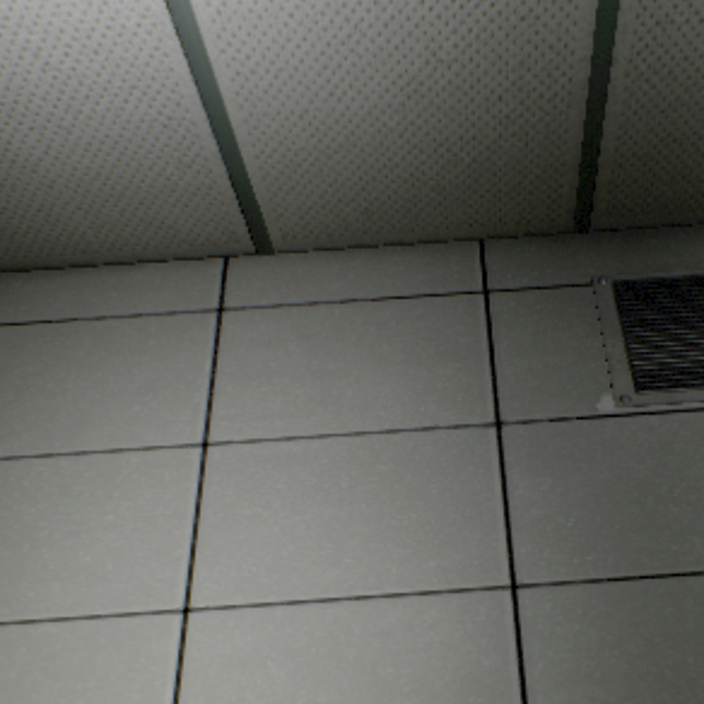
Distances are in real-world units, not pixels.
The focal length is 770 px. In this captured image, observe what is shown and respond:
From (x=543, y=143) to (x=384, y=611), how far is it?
4.49 ft

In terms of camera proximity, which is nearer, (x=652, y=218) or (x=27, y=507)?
(x=27, y=507)

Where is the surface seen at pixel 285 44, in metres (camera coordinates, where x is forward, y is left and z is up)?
(2.12, 0.14, 0.71)

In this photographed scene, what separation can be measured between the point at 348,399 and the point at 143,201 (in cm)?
84

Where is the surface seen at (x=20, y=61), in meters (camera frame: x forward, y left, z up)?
(2.20, 0.77, 0.66)

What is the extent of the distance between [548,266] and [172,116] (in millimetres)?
1126

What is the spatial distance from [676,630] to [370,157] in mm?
1529

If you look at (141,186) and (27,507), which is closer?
(27,507)

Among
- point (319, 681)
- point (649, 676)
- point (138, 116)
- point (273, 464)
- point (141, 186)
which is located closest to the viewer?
point (649, 676)

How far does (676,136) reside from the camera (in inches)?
87.5

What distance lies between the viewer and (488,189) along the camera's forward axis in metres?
2.40

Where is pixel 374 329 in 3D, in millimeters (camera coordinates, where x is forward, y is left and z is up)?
(2395, -82, 52)

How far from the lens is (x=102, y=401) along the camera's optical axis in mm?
2377

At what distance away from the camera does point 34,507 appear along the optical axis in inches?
85.8

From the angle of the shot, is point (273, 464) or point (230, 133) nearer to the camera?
point (273, 464)

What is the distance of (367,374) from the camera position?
2289 mm

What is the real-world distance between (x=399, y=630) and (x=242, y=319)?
3.68ft

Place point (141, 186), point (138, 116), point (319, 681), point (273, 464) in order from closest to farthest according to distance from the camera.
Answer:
point (319, 681)
point (273, 464)
point (138, 116)
point (141, 186)

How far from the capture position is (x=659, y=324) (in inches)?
88.0

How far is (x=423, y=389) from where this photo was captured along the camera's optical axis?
7.30 ft

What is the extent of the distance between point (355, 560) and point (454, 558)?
252mm

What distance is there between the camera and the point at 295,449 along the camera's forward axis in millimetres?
2164

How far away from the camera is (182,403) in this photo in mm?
2326
